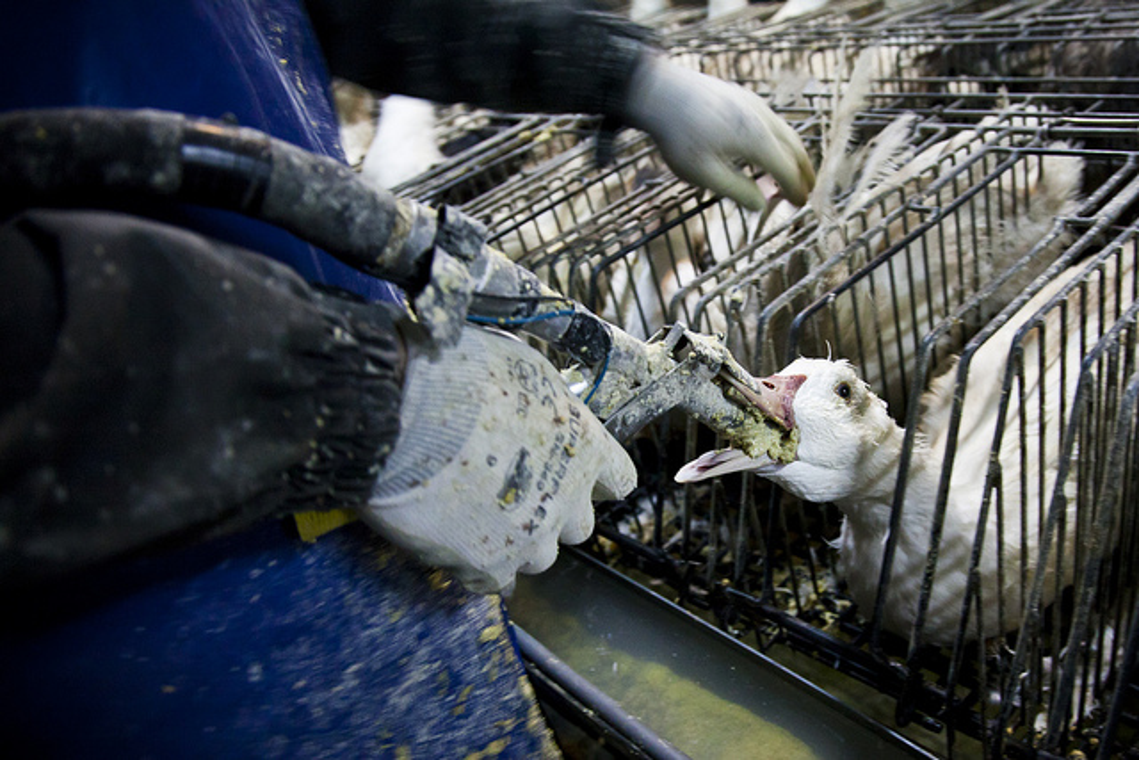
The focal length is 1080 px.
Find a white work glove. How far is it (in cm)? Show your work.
Position in the image: (492, 463)
Endpoints: (463, 584), (527, 346)
Size in pixels = √((527 − 463)² + (584 − 346)²) = 246 px
Real size ≈ 11.7 cm
Depth = focal length × real size / size in pixels = 1080 × 11.7 / 246 = 51.4 cm
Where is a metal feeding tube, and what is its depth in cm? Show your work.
Position in the image: (618, 356)
Endpoints: (472, 271), (753, 417)
Size in pixels = √((753 − 472)² + (417 − 271)²) = 317 px
Real size ≈ 17.4 cm
Depth = focal length × real size / size in pixels = 1080 × 17.4 / 317 = 59.3 cm
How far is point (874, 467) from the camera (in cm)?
82.1
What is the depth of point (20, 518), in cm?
39.4
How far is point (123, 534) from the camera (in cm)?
41.2
